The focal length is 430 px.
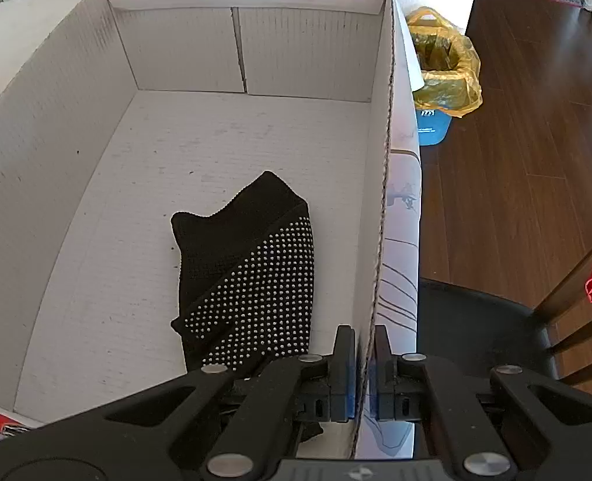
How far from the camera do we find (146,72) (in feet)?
1.029

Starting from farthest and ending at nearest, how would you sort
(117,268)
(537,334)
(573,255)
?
(573,255) → (537,334) → (117,268)

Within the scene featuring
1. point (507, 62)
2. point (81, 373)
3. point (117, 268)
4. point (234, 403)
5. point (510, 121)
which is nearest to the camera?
point (234, 403)

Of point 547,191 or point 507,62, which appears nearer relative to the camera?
point 547,191

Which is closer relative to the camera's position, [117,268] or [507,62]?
[117,268]

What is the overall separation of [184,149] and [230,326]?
14.4cm

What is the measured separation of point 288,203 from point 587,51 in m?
2.020

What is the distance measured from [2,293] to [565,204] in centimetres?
132.5

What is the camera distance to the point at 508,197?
1.130m

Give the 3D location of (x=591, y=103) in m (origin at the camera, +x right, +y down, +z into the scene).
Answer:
(1.129, -0.540, 1.344)

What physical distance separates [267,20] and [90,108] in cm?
13.8

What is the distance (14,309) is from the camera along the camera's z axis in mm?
222

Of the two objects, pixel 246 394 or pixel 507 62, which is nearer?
pixel 246 394

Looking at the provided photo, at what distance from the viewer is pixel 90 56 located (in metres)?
0.261

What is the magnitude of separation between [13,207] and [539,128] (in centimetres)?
148.5

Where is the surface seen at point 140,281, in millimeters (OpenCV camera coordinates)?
(-94, 24, 251)

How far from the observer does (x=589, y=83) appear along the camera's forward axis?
140.7cm

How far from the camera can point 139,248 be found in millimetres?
262

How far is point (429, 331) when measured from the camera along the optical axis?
1.730 feet

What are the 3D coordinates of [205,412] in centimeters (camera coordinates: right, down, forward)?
(-1.7, 3.0, 7.2)

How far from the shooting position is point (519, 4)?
5.649ft

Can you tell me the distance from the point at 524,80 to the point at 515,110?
206mm

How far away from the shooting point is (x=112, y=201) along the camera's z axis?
28.2cm
